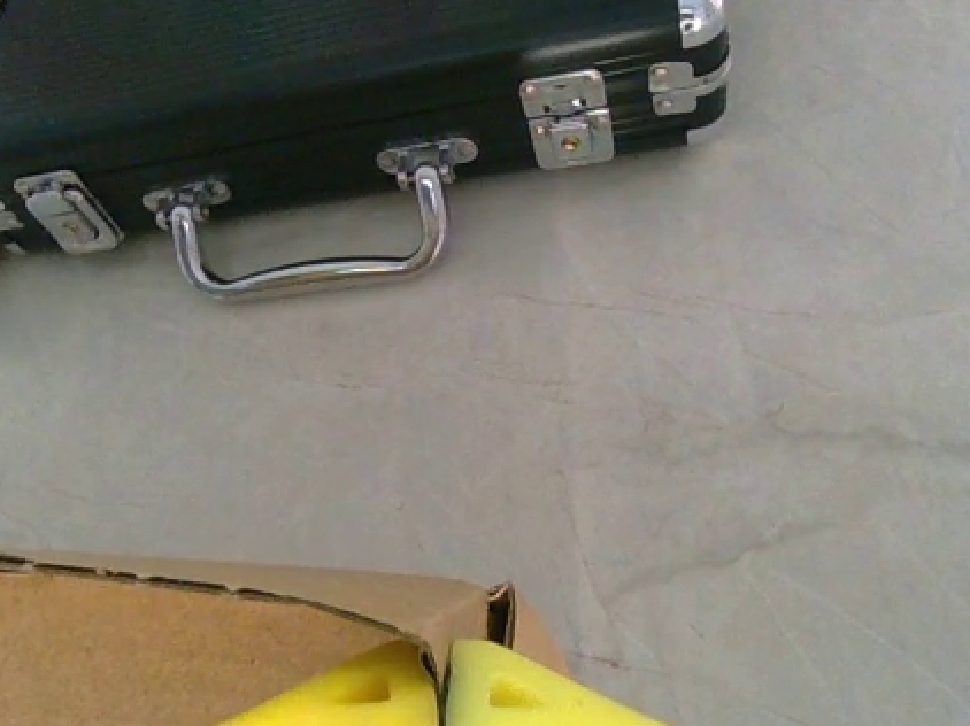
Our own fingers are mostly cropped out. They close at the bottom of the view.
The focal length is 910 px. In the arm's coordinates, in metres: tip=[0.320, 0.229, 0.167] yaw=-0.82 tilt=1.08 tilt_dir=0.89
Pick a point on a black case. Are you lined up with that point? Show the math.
Black case: at (251, 3)
Going straight down, the gripper lands at: (443, 697)
Offset right in the image: about -0.091 m
Offset up in the image: about 0.270 m
Image right, in the arm's axes = (cos(yaw), sin(yaw)) = (cos(-0.82), sin(-0.82)) = (0.682, -0.731)
Image up, in the arm's axes = (-sin(yaw), cos(yaw)) = (0.731, 0.682)
Move = offset right * image right + offset up * image up = -0.091 * (0.682, -0.731) + 0.270 * (0.731, 0.682) = (0.135, 0.251) m
Target = tip + move = (0.320, 0.229) + (0.135, 0.251) = (0.455, 0.480) m
Distance to move = sqrt(0.135^2 + 0.251^2) = 0.285 m
Lined up (within 0.02 m)? 0.285 >= 0.02, so no
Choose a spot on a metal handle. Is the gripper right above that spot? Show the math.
Metal handle: at (318, 274)
Going straight down, the gripper lands at: (443, 697)
Offset right in the image: about -0.082 m
Offset up in the image: about 0.186 m
Image right, in the arm's axes = (cos(yaw), sin(yaw)) = (cos(-0.82), sin(-0.82)) = (0.682, -0.731)
Image up, in the arm's axes = (-sin(yaw), cos(yaw)) = (0.731, 0.682)
Move = offset right * image right + offset up * image up = -0.082 * (0.682, -0.731) + 0.186 * (0.731, 0.682) = (0.080, 0.187) m
Target = tip + move = (0.320, 0.229) + (0.080, 0.187) = (0.400, 0.416) m
Distance to move = sqrt(0.080^2 + 0.187^2) = 0.203 m
Lined up (within 0.02 m)? 0.203 >= 0.02, so no
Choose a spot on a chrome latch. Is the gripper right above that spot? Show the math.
Chrome latch: at (568, 113)
Going straight down, the gripper lands at: (443, 697)
Offset right in the image: about 0.015 m
Offset up in the image: about 0.211 m
Image right, in the arm's axes = (cos(yaw), sin(yaw)) = (cos(-0.82), sin(-0.82)) = (0.682, -0.731)
Image up, in the arm's axes = (-sin(yaw), cos(yaw)) = (0.731, 0.682)
Move = offset right * image right + offset up * image up = 0.015 * (0.682, -0.731) + 0.211 * (0.731, 0.682) = (0.164, 0.133) m
Target = tip + move = (0.320, 0.229) + (0.164, 0.133) = (0.484, 0.362) m
Distance to move = sqrt(0.164^2 + 0.133^2) = 0.211 m
Lined up (within 0.02 m)? 0.211 >= 0.02, so no
